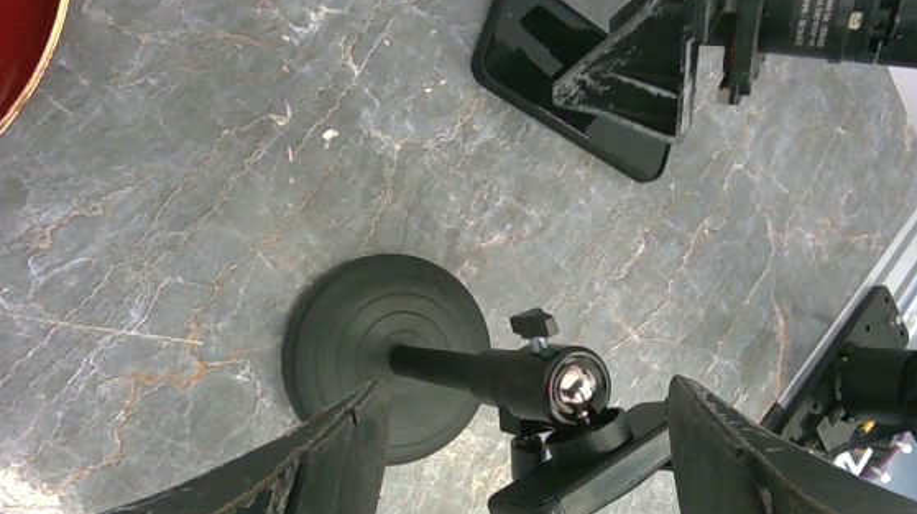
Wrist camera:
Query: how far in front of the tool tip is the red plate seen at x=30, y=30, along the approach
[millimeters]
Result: 171 millimeters
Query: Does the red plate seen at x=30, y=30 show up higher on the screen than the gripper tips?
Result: yes
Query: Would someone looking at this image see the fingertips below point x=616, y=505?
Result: no
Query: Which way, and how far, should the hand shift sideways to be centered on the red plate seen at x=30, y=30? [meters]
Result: 0.202 meters to the left
